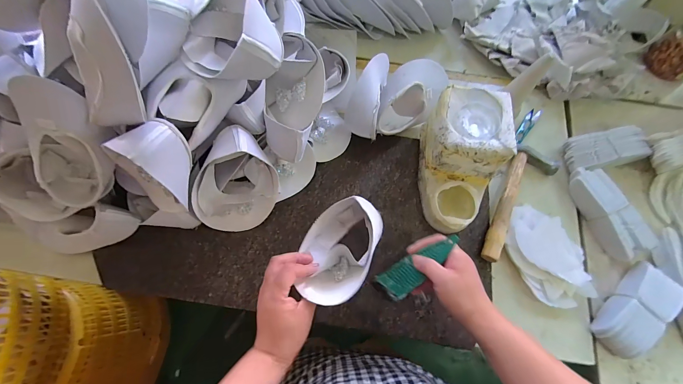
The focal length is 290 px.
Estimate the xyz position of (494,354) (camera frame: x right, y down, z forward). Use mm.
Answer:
(167, 177, 315)

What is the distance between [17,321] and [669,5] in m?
1.573

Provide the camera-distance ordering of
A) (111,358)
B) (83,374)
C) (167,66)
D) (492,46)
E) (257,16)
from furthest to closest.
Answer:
(111,358), (83,374), (492,46), (167,66), (257,16)

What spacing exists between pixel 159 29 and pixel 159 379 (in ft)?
4.003

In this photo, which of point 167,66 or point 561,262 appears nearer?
point 167,66

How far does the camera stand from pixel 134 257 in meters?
0.470

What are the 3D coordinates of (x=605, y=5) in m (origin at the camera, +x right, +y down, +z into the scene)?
(0.610, -0.431, 0.667)

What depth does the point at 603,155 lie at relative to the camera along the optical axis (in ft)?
1.682

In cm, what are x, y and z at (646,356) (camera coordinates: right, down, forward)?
(47.4, 25.6, 44.9)

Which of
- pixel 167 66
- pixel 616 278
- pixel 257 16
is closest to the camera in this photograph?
pixel 257 16

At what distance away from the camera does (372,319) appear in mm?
445

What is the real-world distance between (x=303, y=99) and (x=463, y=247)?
356mm

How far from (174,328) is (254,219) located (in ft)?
3.149

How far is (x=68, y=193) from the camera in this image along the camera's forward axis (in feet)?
1.293

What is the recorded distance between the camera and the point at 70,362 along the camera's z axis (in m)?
0.783

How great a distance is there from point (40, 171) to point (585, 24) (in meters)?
0.977

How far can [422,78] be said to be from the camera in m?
0.504

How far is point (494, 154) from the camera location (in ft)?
1.327

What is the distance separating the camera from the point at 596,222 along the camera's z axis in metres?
0.501

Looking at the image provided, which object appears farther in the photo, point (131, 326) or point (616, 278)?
point (131, 326)

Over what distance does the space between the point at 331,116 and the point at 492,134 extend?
0.904ft

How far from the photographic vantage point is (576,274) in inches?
18.05

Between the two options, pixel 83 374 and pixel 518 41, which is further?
pixel 83 374
